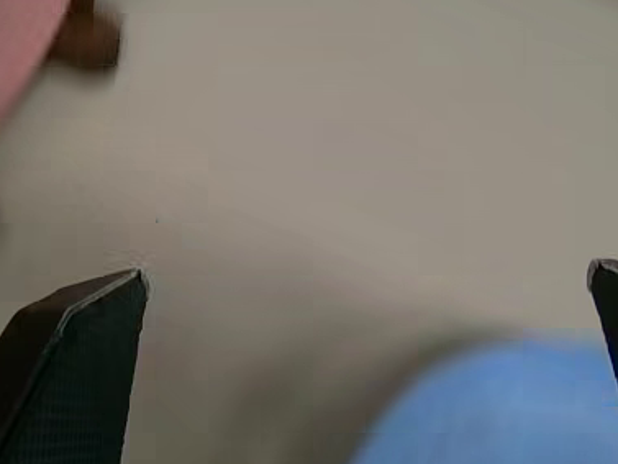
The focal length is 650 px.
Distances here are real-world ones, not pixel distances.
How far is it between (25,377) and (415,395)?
130mm

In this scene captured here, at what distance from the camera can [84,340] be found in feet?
0.25

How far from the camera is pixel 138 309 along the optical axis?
98mm

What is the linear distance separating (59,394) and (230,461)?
106 millimetres

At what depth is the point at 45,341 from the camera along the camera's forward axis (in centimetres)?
7.0

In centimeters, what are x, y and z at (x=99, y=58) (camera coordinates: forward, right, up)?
(23.3, -7.5, 6.2)

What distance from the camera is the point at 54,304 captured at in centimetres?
7.8

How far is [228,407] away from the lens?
0.17 metres

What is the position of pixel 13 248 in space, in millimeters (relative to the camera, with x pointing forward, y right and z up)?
(184, -85, -5)

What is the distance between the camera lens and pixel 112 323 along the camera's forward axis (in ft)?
0.28

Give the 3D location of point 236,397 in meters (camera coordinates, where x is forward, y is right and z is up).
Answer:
(0.177, -0.020, -0.046)

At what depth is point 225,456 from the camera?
166 millimetres

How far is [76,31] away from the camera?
0.759 feet

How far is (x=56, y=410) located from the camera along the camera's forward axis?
0.07 metres
